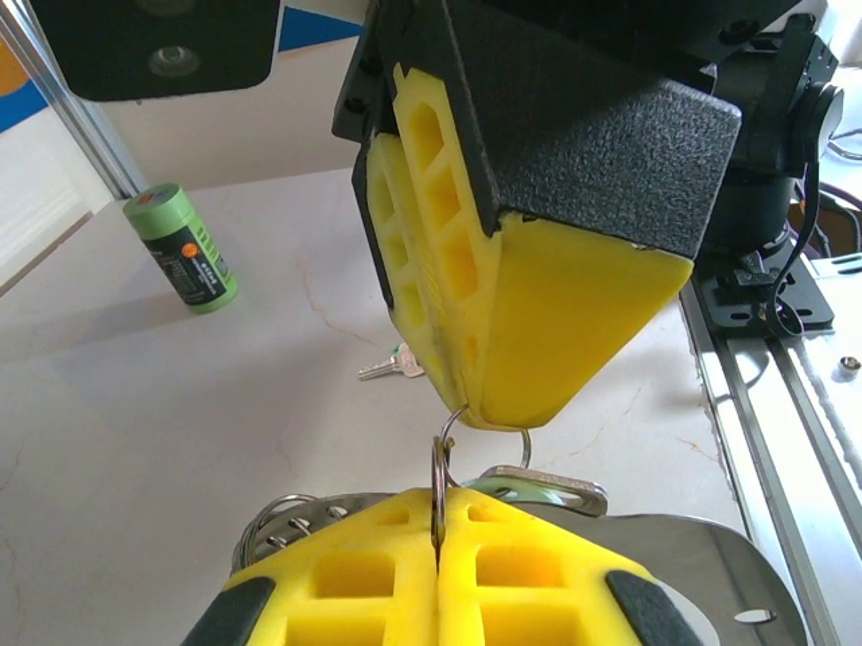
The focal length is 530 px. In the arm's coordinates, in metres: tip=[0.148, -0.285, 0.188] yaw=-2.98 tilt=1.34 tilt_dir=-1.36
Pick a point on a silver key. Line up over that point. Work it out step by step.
Silver key: at (389, 364)
Spot straight below the gripper: below the image
Gap right in the image ~ -0.071 m
Gap up in the image ~ 0.222 m
Image right, in the arm's axes = (cos(yaw), sin(yaw)) = (cos(-2.98), sin(-2.98)) = (-0.987, -0.161)
Image up, in the arm's axes = (-sin(yaw), cos(yaw)) = (0.161, -0.987)
Move = gap right * image right + gap up * image up = -0.071 * (-0.987, -0.161) + 0.222 * (0.161, -0.987) = (0.106, -0.208) m
Target = tip + move = (0.148, -0.285) + (0.106, -0.208) = (0.254, -0.493) m
Distance to move = sqrt(0.106**2 + (-0.208)**2) = 0.233 m
Lined up to begin with (within 0.02 m)? 0.233 >= 0.02, so no
